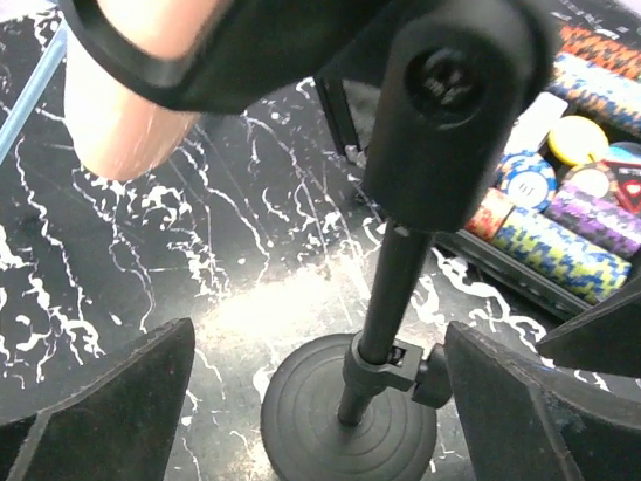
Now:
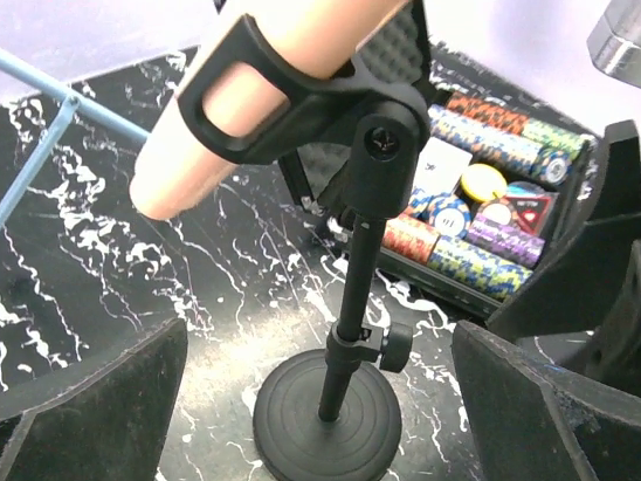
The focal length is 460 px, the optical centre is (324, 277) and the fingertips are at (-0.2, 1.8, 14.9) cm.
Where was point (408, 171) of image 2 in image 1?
[492, 150]
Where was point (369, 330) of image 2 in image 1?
[402, 349]
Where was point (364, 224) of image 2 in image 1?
[400, 229]
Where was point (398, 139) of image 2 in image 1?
[481, 80]
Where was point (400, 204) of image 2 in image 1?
[467, 212]
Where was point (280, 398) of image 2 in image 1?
[294, 389]
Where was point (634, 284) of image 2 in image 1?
out of view
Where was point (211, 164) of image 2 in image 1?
[142, 110]
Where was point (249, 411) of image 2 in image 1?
[259, 397]
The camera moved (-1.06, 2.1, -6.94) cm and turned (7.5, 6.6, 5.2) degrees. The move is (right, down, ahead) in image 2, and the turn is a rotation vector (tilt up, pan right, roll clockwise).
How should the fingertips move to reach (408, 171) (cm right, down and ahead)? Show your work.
Same point in image 1: (492, 150)
Lens distortion: small
Corrected for the turn = (492, 150) rotated by (-7.5, -6.6, -5.2) degrees = (422, 205)
Disparity in y = 205 − 171 = 34 px
Pixels from centre = 205 − 277 = -72 px
Depth = (focal length × move down − pixels from centre × move ahead) / disparity = (460 × 2.1 − (-72) × (-6.94)) / 34 = (966 − 499.68) / 34 = 466.32 / 34 = 13.7 cm
Right of the camera = (x − centre x) × depth / focal length = (408 − 324) × 13.7 / 460 = 2.5 cm
Down from the camera = (y − centre y) × depth / focal length = (171 − 277) × 13.7 / 460 = -3.2 cm
From the fingertips = (right, down, depth) − fingertips = (2.5, -3.2, 13.7) − (-0.2, 1.8, 14.9) = (2.7, -5.0, -1.2) cm
Would the fingertips close on that exact spot? no
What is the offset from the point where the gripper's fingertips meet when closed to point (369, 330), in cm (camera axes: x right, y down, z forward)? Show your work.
Same point in image 1: (402, 349)
Lens distortion: small
Corrected for the turn = (402, 349) rotated by (-7.5, -6.6, -5.2) degrees = (359, 406)
Disparity in y = 406 − 330 = 76 px
Pixels from centre = 406 − 277 = 129 px
Depth = (focal length × move down − pixels from centre × move ahead) / disparity = (460 × 2.1 − 129 × (-6.94)) / 76 = (966 − (-895.26)) / 76 = 1861.26 / 76 = 24.5 cm
Right of the camera = (x − centre x) × depth / focal length = (369 − 324) × 24.5 / 460 = 2.4 cm
Down from the camera = (y − centre y) × depth / focal length = (330 − 277) × 24.5 / 460 = 2.8 cm
From the fingertips = (right, down, depth) − fingertips = (2.4, 2.8, 24.5) − (-0.2, 1.8, 14.9) = (2.6, 1.0, 9.6) cm
Would the fingertips close on that exact spot? no
